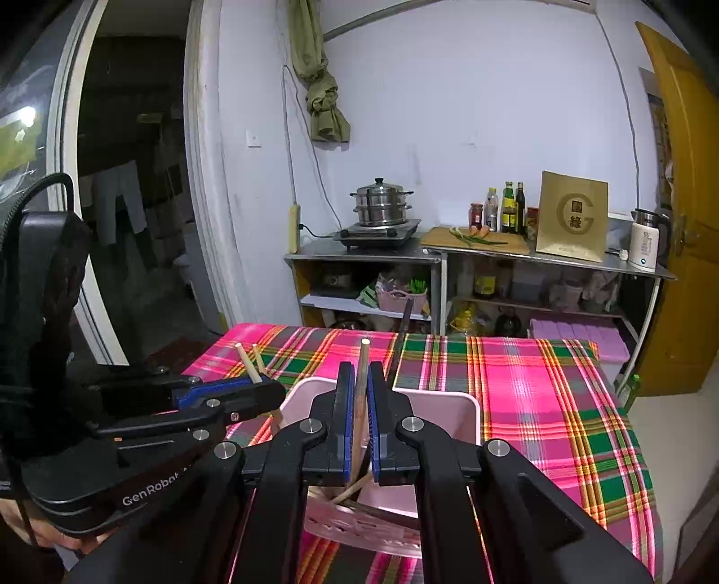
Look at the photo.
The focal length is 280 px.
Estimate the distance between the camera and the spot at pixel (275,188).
117.7 centimeters.
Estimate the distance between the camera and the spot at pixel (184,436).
8.1 centimeters.
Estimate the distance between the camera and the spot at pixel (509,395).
34.6 centimeters.
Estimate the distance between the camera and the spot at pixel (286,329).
59.6 centimeters.
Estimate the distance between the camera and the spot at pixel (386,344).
50.8 centimeters.
